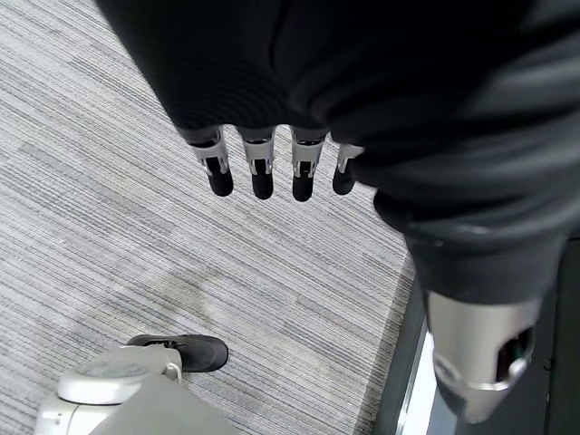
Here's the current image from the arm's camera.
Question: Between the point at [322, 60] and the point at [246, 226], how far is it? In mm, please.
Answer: 631 mm

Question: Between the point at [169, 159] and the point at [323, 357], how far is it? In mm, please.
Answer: 575 mm

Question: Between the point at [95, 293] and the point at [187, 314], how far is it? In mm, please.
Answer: 172 mm

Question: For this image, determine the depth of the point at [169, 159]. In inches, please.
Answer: About 26 in.

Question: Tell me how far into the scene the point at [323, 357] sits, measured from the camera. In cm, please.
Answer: Close to 65 cm.

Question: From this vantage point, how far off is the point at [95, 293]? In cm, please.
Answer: The depth is 54 cm.

